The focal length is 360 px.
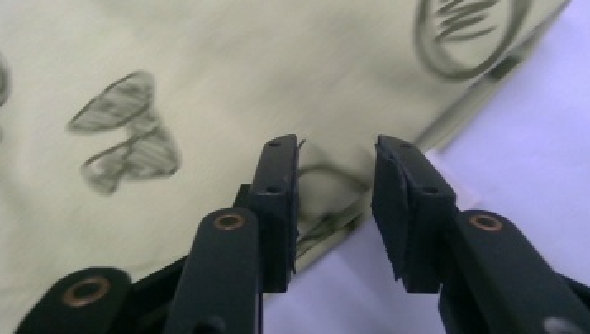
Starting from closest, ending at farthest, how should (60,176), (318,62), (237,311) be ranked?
(237,311) < (318,62) < (60,176)

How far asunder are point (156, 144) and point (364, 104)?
7.1cm

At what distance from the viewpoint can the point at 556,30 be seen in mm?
128

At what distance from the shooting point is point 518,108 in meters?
0.123

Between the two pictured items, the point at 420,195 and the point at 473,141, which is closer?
the point at 420,195

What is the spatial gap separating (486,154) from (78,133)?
14.7cm

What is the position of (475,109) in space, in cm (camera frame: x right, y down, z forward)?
(6.3, -2.0, 12.2)

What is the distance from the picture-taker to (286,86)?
0.112 m

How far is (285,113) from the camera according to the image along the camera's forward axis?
11.0 cm

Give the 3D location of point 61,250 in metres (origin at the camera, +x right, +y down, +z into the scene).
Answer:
(-0.073, 0.026, 0.115)

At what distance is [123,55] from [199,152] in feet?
0.182

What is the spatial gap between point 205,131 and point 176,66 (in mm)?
30

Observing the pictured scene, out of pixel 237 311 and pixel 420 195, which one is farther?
pixel 420 195

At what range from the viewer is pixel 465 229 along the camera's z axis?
67 millimetres

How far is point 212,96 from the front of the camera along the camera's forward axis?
0.121 meters

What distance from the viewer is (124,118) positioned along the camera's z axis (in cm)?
13.0

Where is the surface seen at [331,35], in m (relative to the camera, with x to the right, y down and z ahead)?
(0.011, -0.040, 0.109)

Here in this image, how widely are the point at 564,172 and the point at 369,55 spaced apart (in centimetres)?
7.7

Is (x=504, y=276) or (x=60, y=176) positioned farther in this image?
(x=60, y=176)

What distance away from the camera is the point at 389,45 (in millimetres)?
102

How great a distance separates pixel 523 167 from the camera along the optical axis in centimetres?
11.8

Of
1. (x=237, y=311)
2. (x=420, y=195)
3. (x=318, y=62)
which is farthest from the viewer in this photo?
(x=318, y=62)

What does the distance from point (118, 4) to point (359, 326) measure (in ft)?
0.493
